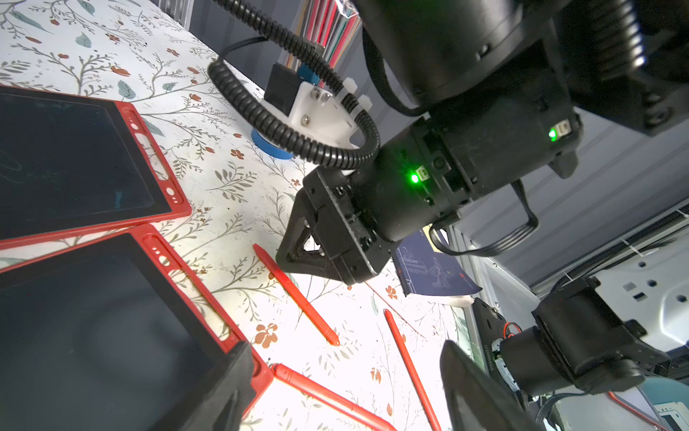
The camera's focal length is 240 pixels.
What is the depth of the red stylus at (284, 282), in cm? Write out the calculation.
Physical size: about 11.5 cm
Edge pixels: (253, 245), (338, 345)
Size in the image = sqrt((338 - 253)^2 + (345 - 245)^2) = 131 px
Depth = focal length * physical size / size in the image = 240 * 11.5 / 131 = 21.1 cm
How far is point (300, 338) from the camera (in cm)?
19.7
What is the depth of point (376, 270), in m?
0.130
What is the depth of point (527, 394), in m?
0.292
